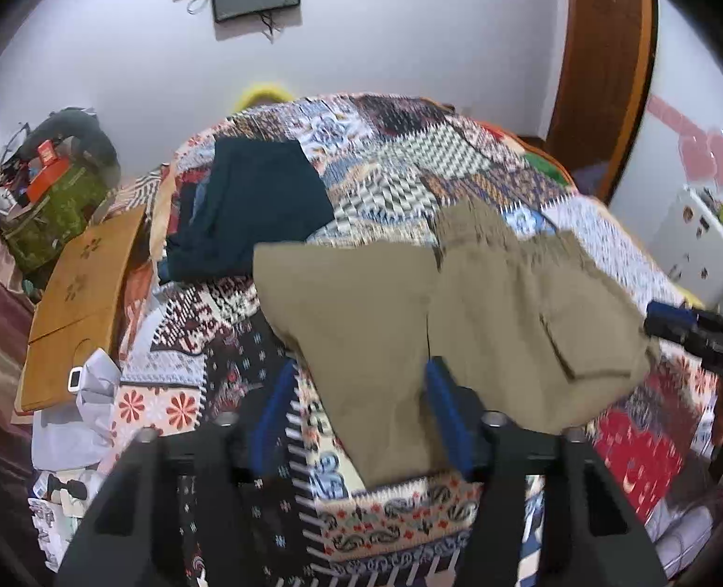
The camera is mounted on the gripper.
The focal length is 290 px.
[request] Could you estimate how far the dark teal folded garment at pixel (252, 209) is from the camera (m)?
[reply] The camera is 0.40 m from the dark teal folded garment at pixel (252, 209).
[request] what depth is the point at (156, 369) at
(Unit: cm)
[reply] About 26 cm from the camera.
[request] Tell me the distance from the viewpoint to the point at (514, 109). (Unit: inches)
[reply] Approximately 64 in.
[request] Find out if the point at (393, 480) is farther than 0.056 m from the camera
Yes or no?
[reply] yes
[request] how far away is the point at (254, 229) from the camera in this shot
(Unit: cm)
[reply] 38 cm from the camera.
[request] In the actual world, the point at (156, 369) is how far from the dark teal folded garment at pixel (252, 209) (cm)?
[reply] Around 26 cm.
